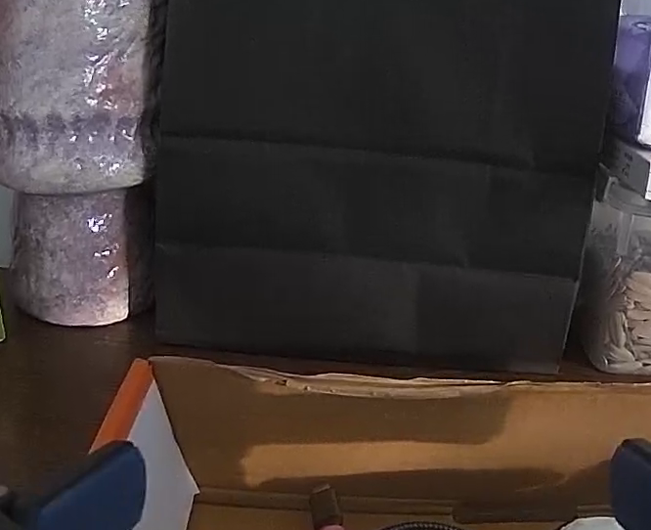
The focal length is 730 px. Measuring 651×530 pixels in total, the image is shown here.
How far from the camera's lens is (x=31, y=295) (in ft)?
1.49

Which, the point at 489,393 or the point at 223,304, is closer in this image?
the point at 489,393

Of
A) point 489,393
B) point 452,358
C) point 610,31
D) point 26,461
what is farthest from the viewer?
point 452,358

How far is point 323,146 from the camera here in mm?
407

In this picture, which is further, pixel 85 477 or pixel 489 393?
pixel 489 393

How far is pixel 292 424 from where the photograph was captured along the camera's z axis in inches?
11.49

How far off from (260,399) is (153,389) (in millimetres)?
43

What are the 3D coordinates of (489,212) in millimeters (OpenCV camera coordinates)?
(93, -30, 409)

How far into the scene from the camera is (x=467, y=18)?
0.38 meters

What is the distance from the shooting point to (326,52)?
39.0cm

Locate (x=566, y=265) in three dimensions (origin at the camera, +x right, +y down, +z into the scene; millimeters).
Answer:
(141, 0, 412)

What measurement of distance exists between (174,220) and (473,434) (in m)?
0.22

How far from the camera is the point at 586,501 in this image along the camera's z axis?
0.31 metres

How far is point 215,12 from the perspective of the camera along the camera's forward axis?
0.39 meters

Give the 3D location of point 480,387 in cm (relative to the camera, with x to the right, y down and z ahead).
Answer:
(6.1, 4.9, 28.4)

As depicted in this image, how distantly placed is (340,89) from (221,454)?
0.683 ft

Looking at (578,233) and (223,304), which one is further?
(223,304)

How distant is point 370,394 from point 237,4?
22.8 cm

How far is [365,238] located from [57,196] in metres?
0.19

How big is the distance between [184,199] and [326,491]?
0.20m

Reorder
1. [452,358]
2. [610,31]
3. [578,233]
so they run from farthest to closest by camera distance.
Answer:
[452,358], [578,233], [610,31]

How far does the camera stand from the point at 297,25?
1.269 feet

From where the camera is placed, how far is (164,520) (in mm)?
261
